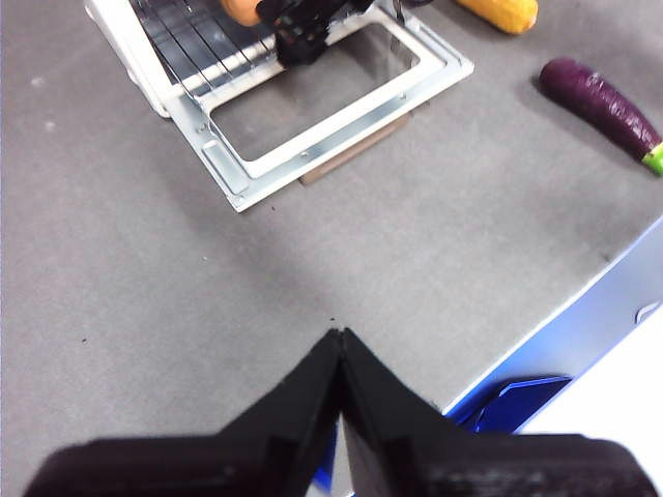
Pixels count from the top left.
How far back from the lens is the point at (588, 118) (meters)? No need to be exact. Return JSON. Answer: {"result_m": 0.51}
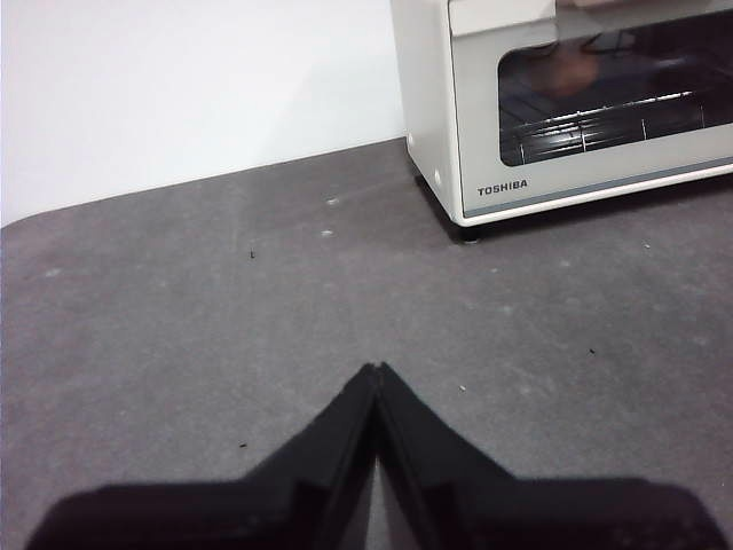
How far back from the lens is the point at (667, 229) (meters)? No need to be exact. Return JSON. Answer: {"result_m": 0.43}
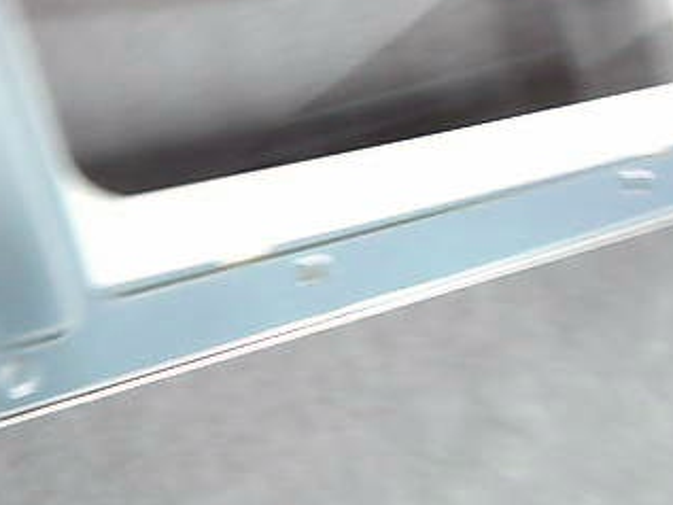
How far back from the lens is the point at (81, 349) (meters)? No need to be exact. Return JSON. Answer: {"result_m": 0.20}
